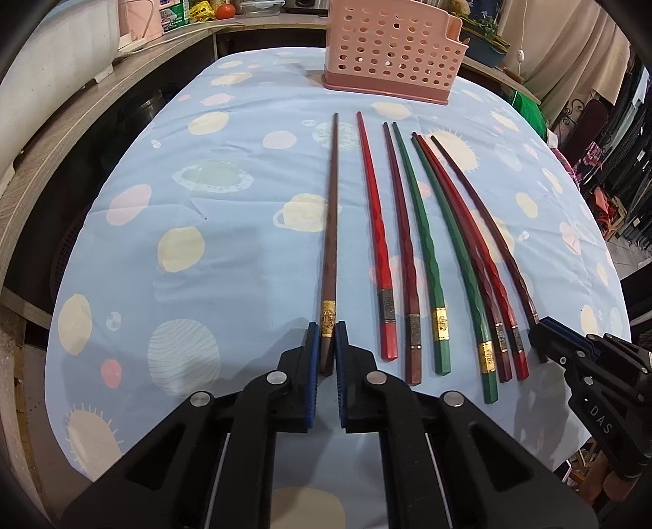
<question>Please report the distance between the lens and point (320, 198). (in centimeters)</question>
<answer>Close to 17.2cm.</answer>
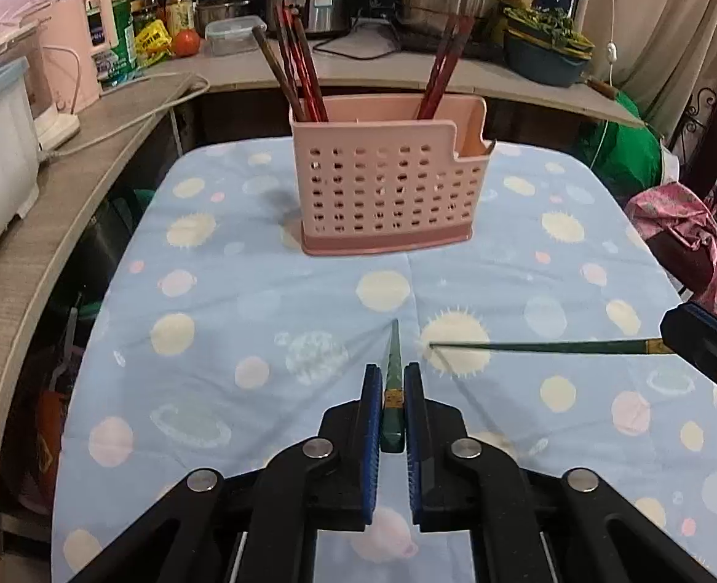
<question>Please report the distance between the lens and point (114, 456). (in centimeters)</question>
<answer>Close to 24.4cm.</answer>
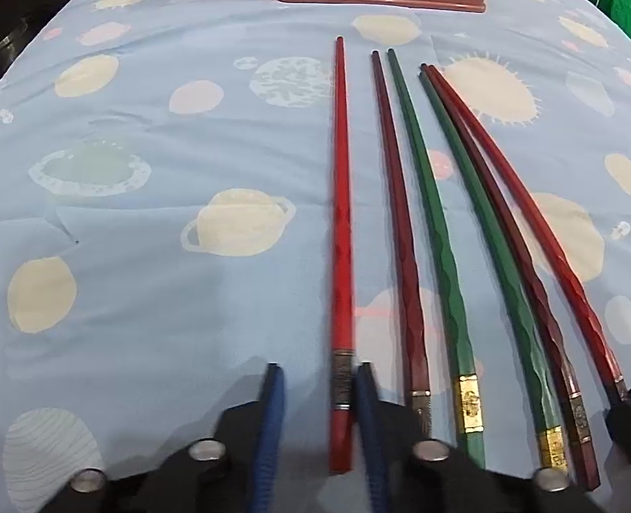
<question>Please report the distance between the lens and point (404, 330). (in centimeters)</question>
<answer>Close to 13.8cm.</answer>
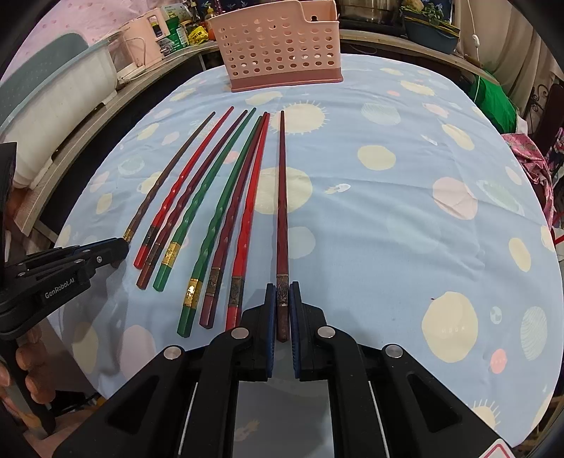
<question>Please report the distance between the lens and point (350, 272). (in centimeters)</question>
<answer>Close to 12.9cm.</answer>
